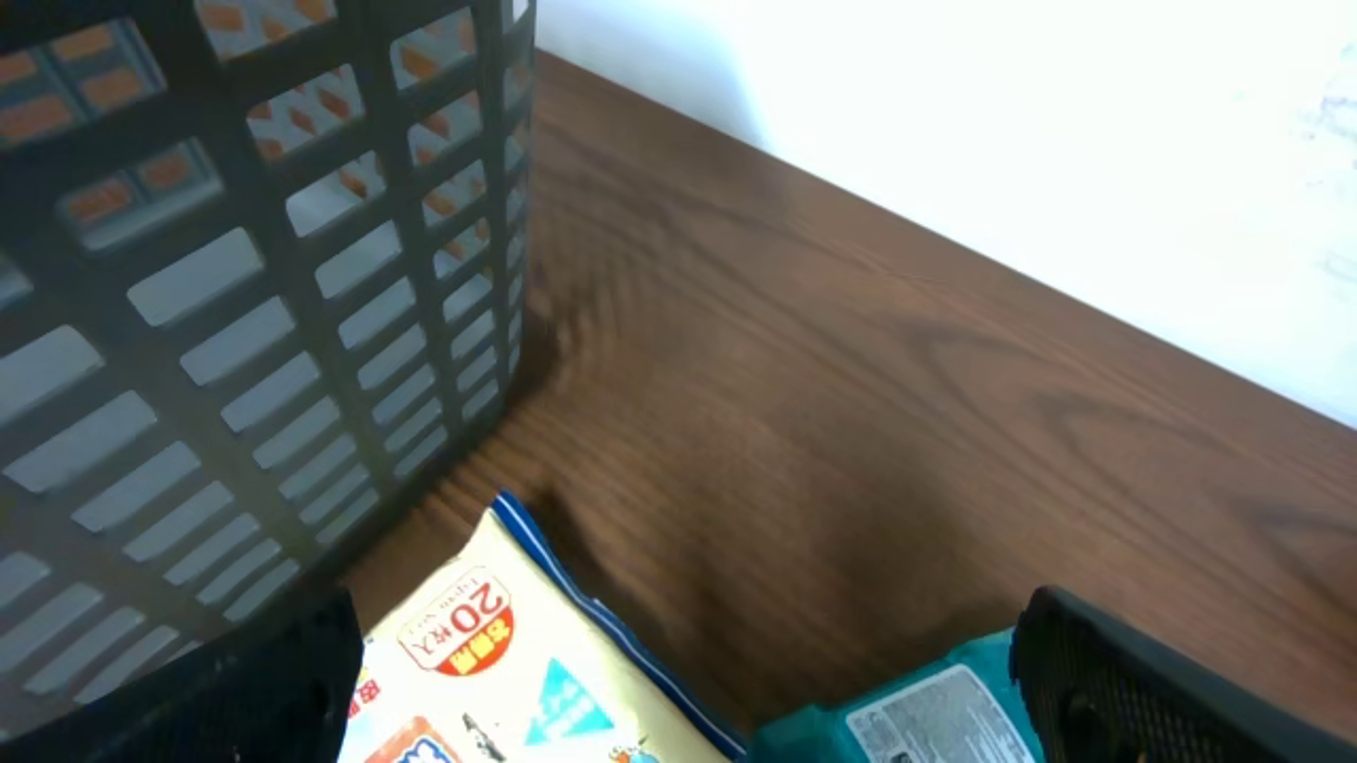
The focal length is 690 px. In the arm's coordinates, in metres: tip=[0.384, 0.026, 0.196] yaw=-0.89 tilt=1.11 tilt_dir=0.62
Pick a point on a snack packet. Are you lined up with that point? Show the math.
Snack packet: at (512, 675)
Going straight down, the gripper lands: below the image
Gap right in the image ≈ -0.040 m
Gap up in the image ≈ 0.034 m
Image right, in the arm's axes = (cos(yaw), sin(yaw)) = (cos(-0.89), sin(-0.89)) = (0.629, -0.777)
Image up, in the arm's axes = (-sin(yaw), cos(yaw)) = (0.777, 0.629)
Move = gap right × image right + gap up × image up = -0.040 × (0.629, -0.777) + 0.034 × (0.777, 0.629) = (0.001, 0.052) m
Goal = tip + move = (0.384, 0.026) + (0.001, 0.052) = (0.385, 0.078) m
Length of the move = √(0.001² + 0.052²) = 0.052 m
Lined up (within 0.02 m)? 0.052 ≥ 0.02, so no
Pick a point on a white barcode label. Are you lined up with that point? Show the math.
White barcode label: at (940, 721)
Going straight down, the gripper lands: below the image
Gap right in the image ≈ 0.116 m
Gap up in the image ≈ 0.024 m
Image right, in the arm's axes = (cos(yaw), sin(yaw)) = (cos(-0.89), sin(-0.89)) = (0.629, -0.777)
Image up, in the arm's axes = (-sin(yaw), cos(yaw)) = (0.777, 0.629)
Move = gap right × image right + gap up × image up = 0.116 × (0.629, -0.777) + 0.024 × (0.777, 0.629) = (0.092, -0.075) m
Goal = tip + move = (0.384, 0.026) + (0.092, -0.075) = (0.476, -0.049) m
Length of the move = √(0.092² + (-0.075)²) = 0.119 m
Lined up (within 0.02 m)? 0.119 ≥ 0.02, so no
